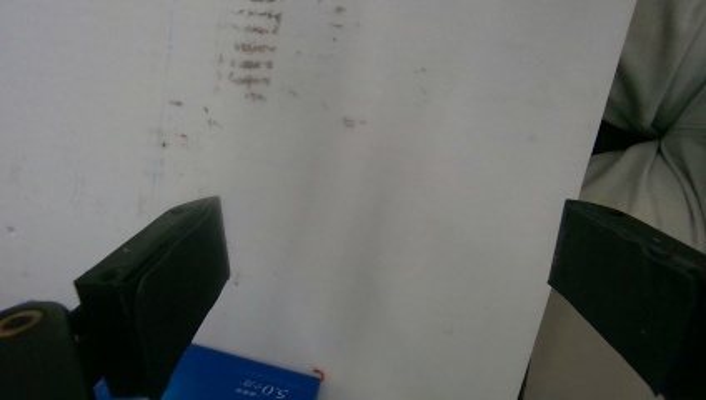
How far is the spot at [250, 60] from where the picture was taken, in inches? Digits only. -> 9.8
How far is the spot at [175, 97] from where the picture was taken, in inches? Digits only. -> 10.2
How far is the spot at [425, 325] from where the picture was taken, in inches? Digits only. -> 10.3
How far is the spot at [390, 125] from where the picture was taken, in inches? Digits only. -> 9.7
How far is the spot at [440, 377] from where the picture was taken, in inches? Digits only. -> 10.4
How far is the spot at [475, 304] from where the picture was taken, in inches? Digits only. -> 10.1
